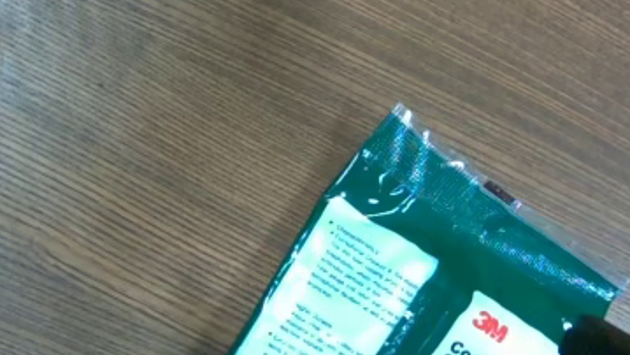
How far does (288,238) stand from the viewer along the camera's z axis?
243mm

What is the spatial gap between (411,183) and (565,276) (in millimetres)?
84

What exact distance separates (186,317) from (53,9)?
0.136 meters

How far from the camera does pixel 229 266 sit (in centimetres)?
23.7

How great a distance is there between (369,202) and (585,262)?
107mm

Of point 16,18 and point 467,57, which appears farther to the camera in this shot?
point 467,57

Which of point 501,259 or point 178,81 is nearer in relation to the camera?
point 178,81

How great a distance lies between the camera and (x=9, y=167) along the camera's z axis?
216 mm

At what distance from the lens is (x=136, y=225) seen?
0.747 ft

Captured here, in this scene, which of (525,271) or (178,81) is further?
(525,271)

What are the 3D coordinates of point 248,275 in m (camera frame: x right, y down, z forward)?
(-0.028, 0.041, 0.239)

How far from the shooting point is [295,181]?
0.243 m

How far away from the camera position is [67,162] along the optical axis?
0.726 ft

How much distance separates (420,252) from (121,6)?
16.0 cm

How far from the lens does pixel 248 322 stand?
23.0 cm

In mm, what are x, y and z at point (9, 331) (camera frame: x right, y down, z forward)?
(-120, 61, 217)

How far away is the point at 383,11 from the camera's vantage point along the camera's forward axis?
0.252 meters

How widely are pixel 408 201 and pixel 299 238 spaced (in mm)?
49

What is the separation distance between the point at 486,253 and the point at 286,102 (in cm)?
10.7

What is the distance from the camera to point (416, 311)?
0.794 ft

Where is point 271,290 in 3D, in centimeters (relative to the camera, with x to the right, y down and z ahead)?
(-1.8, 4.5, 23.0)
